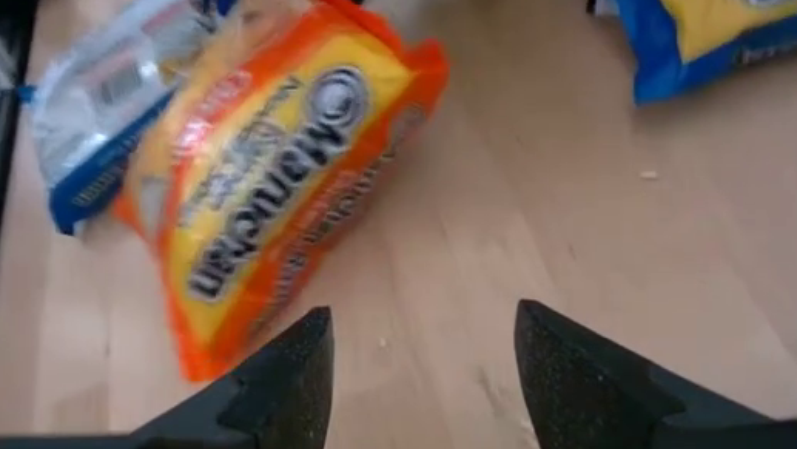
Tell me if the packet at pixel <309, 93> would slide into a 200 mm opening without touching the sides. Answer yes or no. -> Yes.
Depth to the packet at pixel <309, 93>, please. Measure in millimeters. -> About 176 mm.
